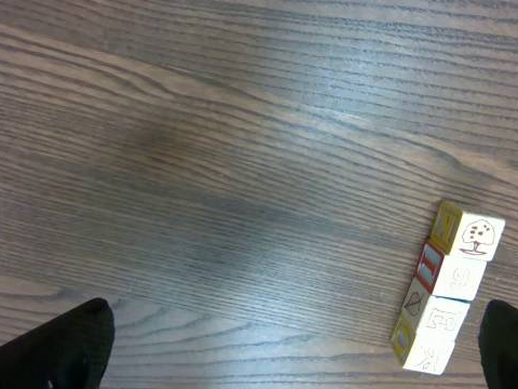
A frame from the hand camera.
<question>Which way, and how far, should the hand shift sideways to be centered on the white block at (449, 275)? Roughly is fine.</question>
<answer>4 inches right.</answer>
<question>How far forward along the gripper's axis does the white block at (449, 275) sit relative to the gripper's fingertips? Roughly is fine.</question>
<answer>Approximately 4 inches.</answer>
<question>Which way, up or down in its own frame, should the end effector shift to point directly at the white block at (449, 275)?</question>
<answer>Down.</answer>
